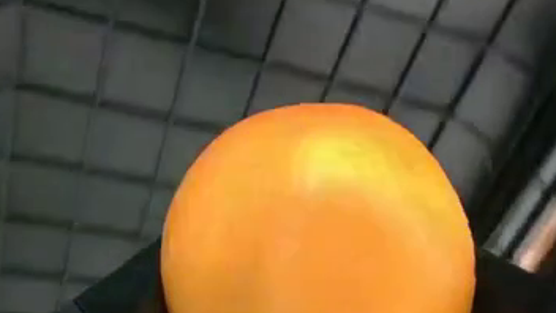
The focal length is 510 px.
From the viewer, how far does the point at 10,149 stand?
0.187 m

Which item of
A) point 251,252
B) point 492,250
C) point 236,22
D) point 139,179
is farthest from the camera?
point 492,250

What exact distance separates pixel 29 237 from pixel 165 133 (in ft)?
0.249

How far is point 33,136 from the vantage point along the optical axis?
0.185 m

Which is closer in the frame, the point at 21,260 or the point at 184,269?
the point at 184,269

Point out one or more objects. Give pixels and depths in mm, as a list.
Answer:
- orange citrus fruit (319, 274): 72 mm

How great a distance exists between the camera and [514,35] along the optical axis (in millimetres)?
181

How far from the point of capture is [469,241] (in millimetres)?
80

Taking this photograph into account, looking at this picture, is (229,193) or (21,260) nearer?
(229,193)

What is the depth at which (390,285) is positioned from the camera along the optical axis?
0.072 m

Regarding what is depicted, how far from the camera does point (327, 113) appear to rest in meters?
0.080

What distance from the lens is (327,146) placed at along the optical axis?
0.074 metres

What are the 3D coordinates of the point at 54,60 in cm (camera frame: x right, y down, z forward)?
(-7.4, -3.1, 17.1)

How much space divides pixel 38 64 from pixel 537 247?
0.211m

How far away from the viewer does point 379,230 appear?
0.071m

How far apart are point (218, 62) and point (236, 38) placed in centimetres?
1.0

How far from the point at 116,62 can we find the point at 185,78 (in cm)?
2.3

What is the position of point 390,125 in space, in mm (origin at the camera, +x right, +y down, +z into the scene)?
(18, -5, 81)
